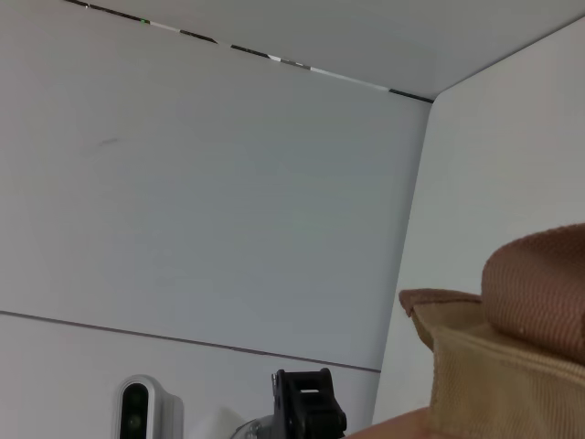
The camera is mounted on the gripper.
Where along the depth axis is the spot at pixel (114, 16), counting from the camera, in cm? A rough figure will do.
74cm
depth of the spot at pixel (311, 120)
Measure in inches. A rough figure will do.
31in
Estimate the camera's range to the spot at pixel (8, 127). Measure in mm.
702mm
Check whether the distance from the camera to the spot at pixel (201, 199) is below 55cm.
no
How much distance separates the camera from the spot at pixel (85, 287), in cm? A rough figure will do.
72cm
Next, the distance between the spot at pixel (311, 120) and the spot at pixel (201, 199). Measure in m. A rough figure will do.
0.19m
